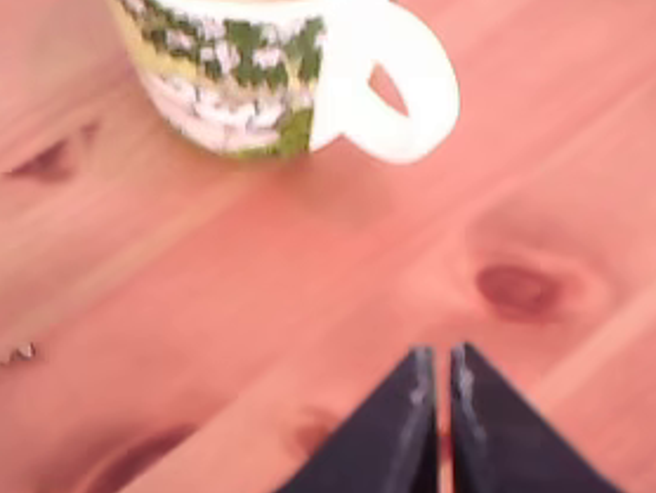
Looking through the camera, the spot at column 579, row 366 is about 28.5 cm away.
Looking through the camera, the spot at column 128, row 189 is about 30.3 cm away.
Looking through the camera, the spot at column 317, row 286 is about 29.3 cm away.
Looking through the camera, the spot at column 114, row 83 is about 31.7 cm away.
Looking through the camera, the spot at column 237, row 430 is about 27.6 cm away.
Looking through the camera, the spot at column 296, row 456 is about 27.4 cm away.
